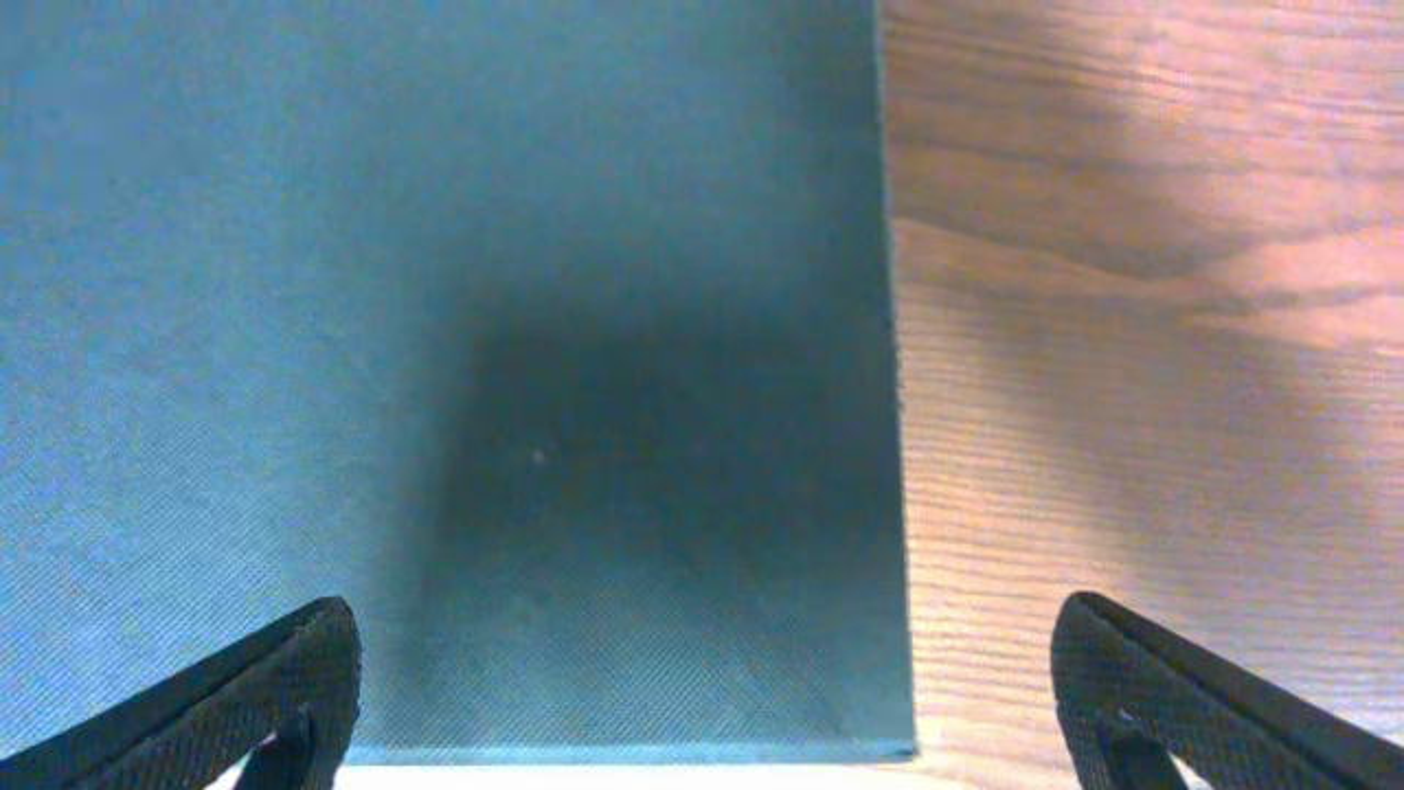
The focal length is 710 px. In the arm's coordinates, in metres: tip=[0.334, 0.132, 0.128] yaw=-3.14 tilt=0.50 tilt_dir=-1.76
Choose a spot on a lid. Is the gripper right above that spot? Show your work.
Lid: pixel (439, 330)
Where the gripper would land: (653, 523)
Error right in the image ≈ -0.046 m
Error up in the image ≈ 0.049 m
Image right, in the arm's axes = (cos(yaw), sin(yaw)) = (cos(-3.14), sin(-3.14)) = (-1.000, -0.002)
Image up, in the arm's axes = (-sin(yaw), cos(yaw)) = (0.002, -1.000)
Move = error right · image right + error up · image up = -0.046 · (-1.000, -0.002) + 0.049 · (0.002, -1.000) = (0.046, -0.049) m
Goal = tip + move = (0.334, 0.132) + (0.046, -0.049) = (0.380, 0.083) m
Length of the move = √(0.046² + (-0.049)²) = 0.067 m
Lined up (within 0.02 m)? 0.067 ≥ 0.02, so no
